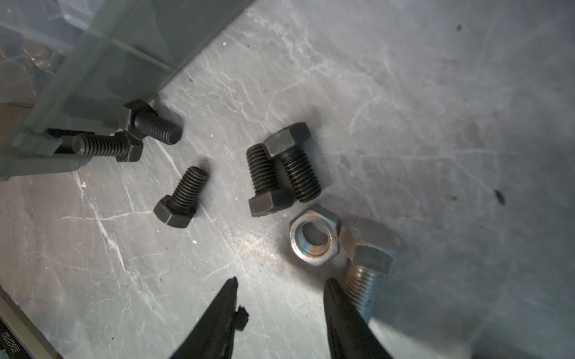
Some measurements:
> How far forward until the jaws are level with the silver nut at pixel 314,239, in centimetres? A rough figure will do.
2 centimetres.
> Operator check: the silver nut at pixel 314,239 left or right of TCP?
Right.
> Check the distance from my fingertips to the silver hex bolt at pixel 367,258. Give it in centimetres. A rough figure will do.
4 centimetres.
